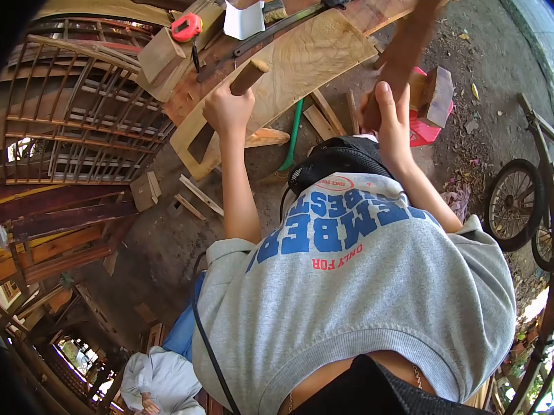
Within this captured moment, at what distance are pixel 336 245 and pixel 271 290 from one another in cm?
8.7

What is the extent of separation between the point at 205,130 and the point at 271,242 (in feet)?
0.84

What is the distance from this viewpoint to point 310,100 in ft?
3.69

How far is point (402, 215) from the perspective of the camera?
0.19m

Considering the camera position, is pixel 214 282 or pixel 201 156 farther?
pixel 201 156

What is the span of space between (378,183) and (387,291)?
0.713 feet

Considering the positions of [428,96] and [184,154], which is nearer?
[184,154]

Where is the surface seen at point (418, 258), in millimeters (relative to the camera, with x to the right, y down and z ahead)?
(126, 46, 155)

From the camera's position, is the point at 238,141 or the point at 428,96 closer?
the point at 238,141

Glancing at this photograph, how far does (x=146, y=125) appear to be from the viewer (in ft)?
3.68

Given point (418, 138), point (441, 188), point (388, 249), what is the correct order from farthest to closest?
point (441, 188) > point (418, 138) > point (388, 249)

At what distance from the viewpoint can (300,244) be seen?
0.23 metres

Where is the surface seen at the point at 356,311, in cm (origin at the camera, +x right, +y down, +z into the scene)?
(6.7, 9.0, 15.8)

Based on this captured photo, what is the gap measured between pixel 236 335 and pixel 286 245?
4.36 inches

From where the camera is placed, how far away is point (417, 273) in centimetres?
15.0

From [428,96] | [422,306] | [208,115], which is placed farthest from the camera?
[428,96]

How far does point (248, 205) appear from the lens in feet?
1.22

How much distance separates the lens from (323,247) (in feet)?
0.73

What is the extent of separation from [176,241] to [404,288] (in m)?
1.88

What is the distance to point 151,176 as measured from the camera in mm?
1424

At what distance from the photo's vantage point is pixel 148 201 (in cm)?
147.2

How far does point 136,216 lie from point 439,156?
2492 mm

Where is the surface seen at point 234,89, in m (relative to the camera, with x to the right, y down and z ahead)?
(-0.069, -0.183, 0.289)
